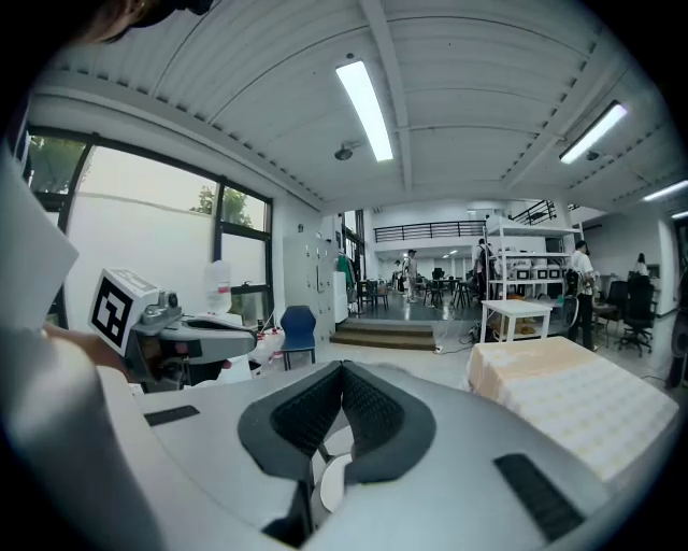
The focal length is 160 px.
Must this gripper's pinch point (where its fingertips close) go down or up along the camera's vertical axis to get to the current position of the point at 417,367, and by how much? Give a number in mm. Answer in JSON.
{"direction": "down", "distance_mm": 1060}

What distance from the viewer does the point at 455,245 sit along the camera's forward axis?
3850 mm

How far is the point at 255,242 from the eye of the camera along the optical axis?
7.192 feet

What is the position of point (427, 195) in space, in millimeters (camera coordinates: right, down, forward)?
(1558, -1567, 2630)

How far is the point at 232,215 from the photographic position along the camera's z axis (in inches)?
73.77

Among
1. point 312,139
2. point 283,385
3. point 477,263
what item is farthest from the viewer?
point 477,263

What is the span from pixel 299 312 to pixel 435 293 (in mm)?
3734

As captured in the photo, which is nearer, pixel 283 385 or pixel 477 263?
pixel 283 385

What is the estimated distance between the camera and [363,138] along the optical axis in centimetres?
161.0

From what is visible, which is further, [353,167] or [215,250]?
[353,167]

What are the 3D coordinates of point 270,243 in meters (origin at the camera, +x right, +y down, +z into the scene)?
(-1.147, -0.556, 2.378)

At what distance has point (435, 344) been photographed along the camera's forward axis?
2.200 metres

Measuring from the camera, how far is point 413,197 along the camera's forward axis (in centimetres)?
273.0

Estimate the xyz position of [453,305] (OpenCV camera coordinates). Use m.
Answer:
(2.804, 0.661, 3.674)

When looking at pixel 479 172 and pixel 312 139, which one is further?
pixel 479 172

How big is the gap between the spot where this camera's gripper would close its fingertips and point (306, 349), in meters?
1.718

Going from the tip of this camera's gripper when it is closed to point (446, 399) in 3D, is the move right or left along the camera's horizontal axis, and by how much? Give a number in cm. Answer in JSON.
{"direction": "right", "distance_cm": 5.1}

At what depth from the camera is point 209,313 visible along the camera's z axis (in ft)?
3.754

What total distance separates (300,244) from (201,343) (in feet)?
7.388

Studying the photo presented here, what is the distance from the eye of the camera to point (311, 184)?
261.5 cm

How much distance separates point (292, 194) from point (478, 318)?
4.113m

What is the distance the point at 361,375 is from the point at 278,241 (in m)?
2.552

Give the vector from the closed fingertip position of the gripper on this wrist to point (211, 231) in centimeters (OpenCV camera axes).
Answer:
(-159.5, -62.7, 149.4)

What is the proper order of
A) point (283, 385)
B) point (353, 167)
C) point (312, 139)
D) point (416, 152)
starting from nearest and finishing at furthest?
point (283, 385)
point (312, 139)
point (416, 152)
point (353, 167)

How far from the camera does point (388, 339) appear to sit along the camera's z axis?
253.7 centimetres

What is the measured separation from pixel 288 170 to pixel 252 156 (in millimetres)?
648

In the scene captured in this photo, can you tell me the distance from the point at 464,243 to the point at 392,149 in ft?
11.955
